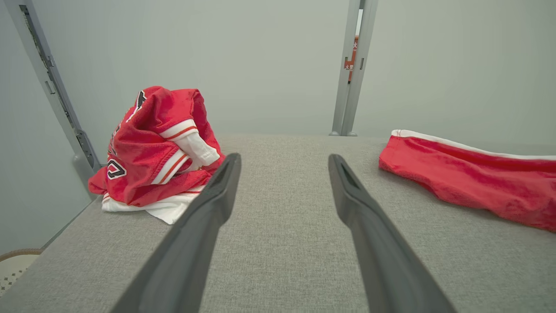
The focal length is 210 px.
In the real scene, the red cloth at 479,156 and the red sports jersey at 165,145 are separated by 0.457 m, point to point.
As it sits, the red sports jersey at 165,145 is 0.133 m tall.
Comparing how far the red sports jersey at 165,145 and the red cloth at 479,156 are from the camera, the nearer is the red sports jersey.
